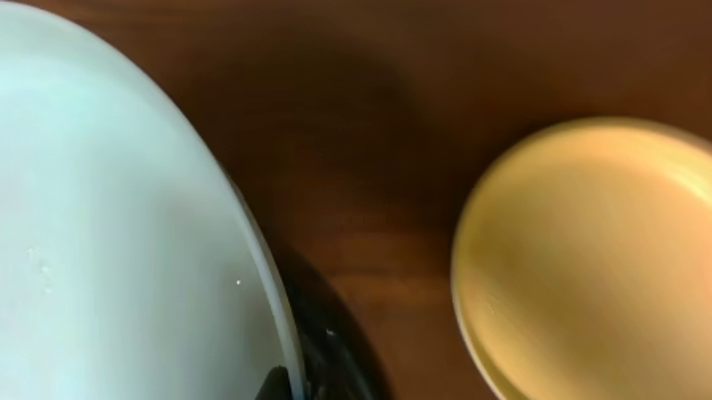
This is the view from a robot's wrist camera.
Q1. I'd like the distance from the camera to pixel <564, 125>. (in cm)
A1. 31.5

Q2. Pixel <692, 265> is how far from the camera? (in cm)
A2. 31.6

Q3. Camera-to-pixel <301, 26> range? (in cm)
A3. 35.4

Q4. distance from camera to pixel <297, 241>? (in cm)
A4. 30.9

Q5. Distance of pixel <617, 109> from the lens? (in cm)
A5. 34.8

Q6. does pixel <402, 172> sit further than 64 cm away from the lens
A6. no

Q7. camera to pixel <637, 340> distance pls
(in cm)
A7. 30.2

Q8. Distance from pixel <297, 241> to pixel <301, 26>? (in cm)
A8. 15.0

